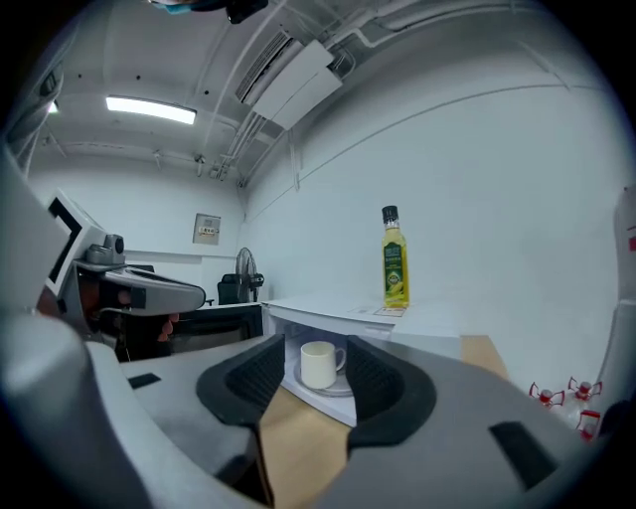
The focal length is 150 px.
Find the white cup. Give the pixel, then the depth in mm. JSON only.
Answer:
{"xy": [319, 363], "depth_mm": 285}

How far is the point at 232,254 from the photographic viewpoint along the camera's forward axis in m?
2.518

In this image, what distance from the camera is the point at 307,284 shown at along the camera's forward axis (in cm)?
132.3

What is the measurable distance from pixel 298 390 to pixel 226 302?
239.1cm

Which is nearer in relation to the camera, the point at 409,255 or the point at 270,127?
the point at 409,255

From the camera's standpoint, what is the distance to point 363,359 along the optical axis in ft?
0.242

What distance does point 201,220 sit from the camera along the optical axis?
213.8 cm

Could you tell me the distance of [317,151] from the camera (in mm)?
1358

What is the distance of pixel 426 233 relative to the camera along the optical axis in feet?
2.281

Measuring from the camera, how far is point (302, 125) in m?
1.573

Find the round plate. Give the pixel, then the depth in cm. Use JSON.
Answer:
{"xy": [338, 389], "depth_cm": 28.0}

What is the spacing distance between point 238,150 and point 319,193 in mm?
1733

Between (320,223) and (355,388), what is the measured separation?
48.77 inches

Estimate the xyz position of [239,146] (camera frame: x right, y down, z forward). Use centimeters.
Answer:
(-117.0, -168.0, 179.0)

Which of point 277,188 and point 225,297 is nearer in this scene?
point 277,188

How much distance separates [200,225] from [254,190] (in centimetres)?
111.9

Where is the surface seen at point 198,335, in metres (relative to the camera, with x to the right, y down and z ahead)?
(-0.284, 0.182, 0.276)

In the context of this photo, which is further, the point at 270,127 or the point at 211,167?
the point at 211,167

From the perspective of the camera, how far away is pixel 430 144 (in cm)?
64.7
